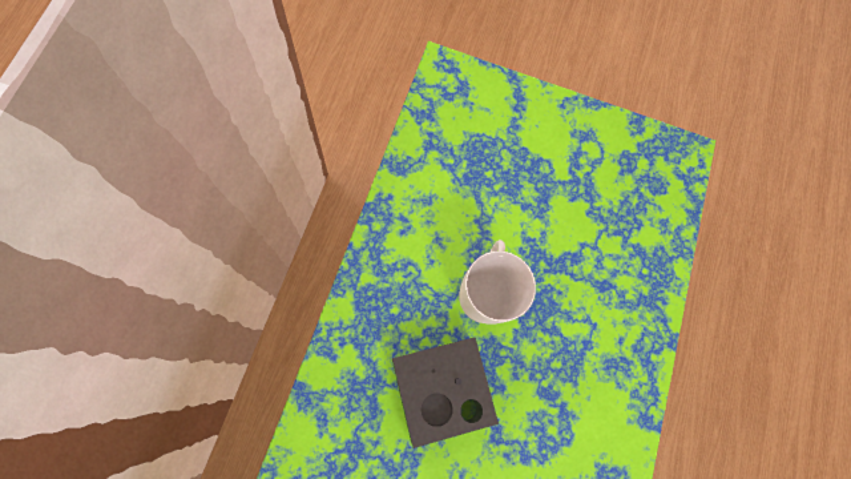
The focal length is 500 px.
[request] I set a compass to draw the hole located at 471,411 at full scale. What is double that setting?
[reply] 3.2 cm
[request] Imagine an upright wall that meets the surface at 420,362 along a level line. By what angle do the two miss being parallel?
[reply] 90°
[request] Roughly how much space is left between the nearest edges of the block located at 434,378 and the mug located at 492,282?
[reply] 2.4 cm
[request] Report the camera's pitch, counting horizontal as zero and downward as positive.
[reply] 74°
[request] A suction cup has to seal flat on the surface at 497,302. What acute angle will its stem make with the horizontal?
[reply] 90°
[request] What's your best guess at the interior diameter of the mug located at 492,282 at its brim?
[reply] 9.5 cm
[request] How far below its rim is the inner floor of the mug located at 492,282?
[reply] 10.8 cm
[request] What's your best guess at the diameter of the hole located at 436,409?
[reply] 4.5 cm
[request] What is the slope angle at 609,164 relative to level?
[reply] 0°
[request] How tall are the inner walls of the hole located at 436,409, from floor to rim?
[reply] 2.4 cm
